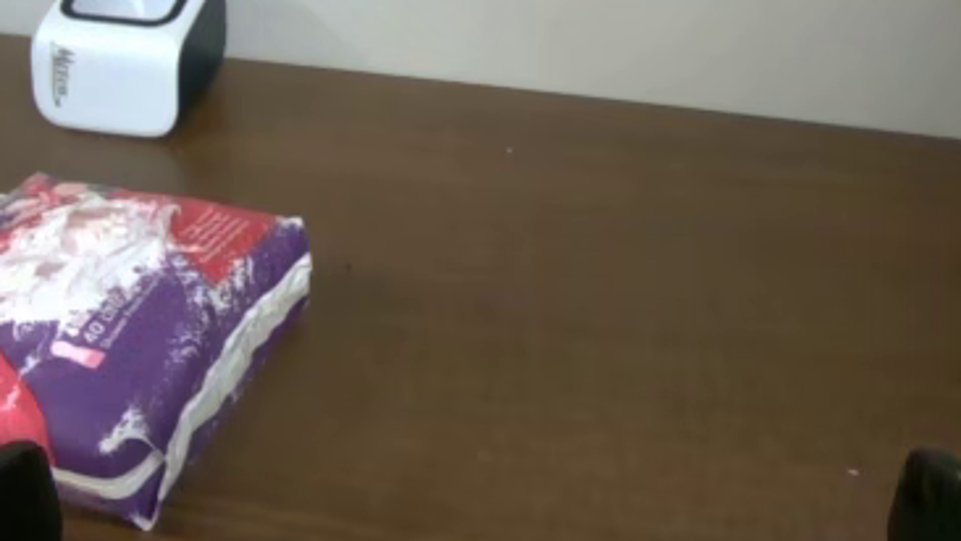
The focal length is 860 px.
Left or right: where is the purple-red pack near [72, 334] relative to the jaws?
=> left
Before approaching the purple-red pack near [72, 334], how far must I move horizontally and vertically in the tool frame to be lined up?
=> left: 0.129 m, then down: 0.088 m
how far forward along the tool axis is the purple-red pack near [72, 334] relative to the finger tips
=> 0.155 m
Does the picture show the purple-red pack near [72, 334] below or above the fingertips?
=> above
